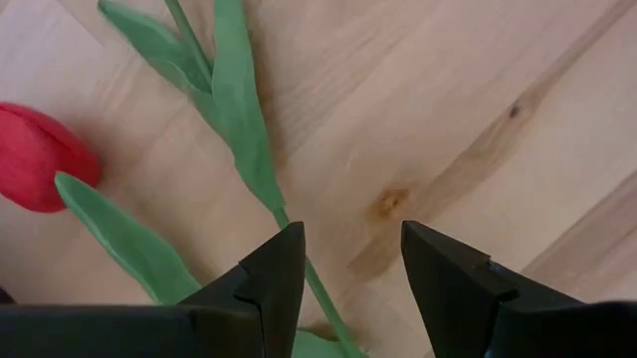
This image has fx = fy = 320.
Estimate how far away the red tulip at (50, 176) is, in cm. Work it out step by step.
True size ~ 3.9 cm
Edge pixels: (50, 116), (50, 212)
Apparent size = 212 - 116 = 96 px
Distance = focal length * true size / apparent size = 320 * 3.9 / 96 = 13.0 cm
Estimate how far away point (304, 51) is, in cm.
13.1
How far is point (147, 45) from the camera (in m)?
0.132
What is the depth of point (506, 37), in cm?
12.1
